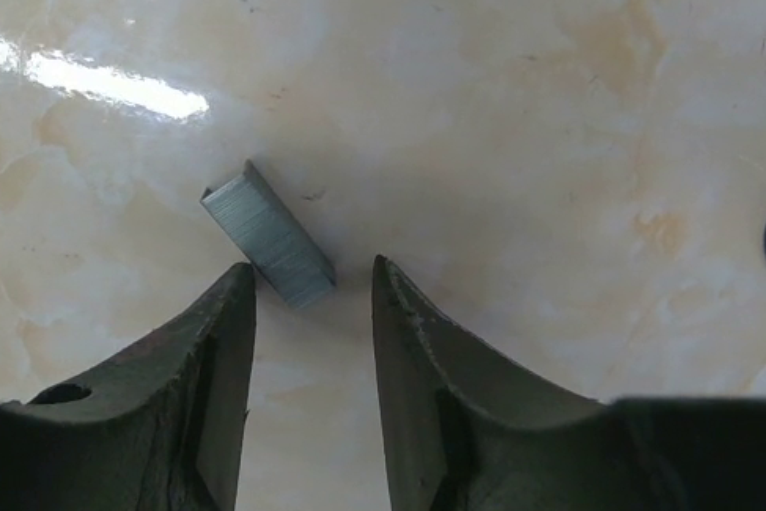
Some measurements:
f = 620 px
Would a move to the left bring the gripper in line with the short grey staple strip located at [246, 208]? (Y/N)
Y

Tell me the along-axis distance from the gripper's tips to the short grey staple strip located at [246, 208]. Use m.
0.007m

